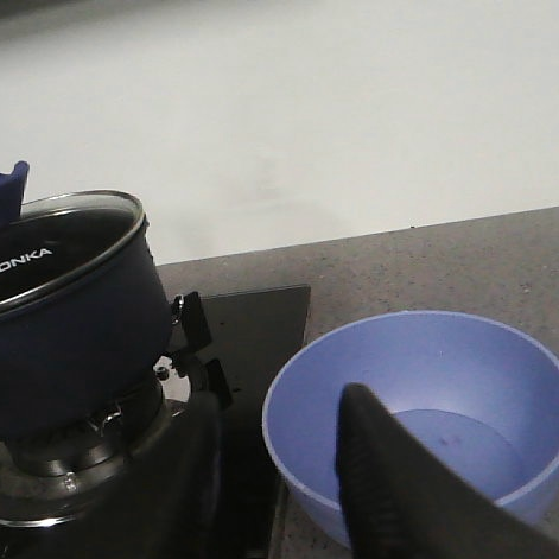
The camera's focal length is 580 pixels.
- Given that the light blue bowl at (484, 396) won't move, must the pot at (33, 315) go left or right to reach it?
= right
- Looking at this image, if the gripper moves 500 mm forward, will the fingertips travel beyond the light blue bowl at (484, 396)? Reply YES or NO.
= YES.
